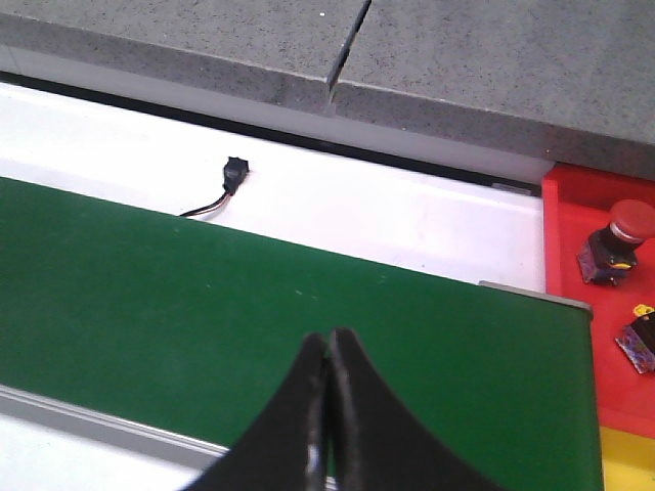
**Question:** Starting from the middle of the photo, should the arm slide left or right to touch the red tray at x=573, y=219?
**Answer:** right

**Question:** Which side of the photo is the yellow tray at x=626, y=456 not on, right or left?
**Answer:** left

